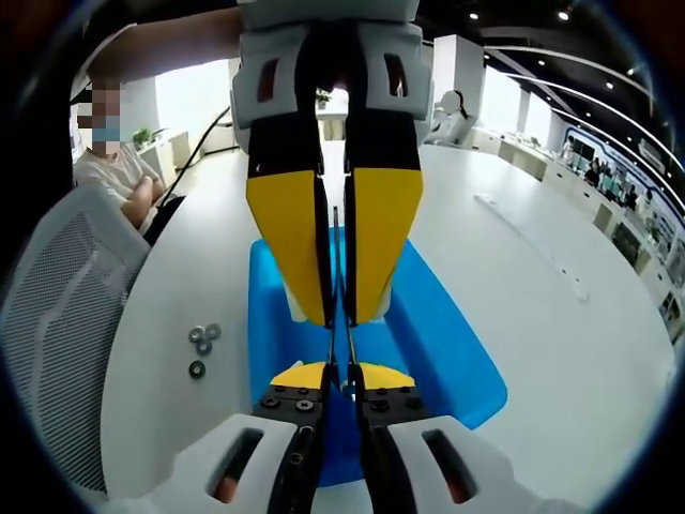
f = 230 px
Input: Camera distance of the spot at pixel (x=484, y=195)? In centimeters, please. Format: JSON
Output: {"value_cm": 39.6}
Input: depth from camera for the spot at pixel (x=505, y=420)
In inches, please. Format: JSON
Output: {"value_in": 4.0}
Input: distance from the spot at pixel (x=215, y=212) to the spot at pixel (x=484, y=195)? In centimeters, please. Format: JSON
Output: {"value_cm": 50.8}
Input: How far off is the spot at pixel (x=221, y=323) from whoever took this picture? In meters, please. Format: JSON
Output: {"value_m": 0.167}
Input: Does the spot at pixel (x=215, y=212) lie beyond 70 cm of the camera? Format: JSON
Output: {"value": false}
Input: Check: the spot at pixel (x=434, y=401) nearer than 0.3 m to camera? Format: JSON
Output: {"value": true}
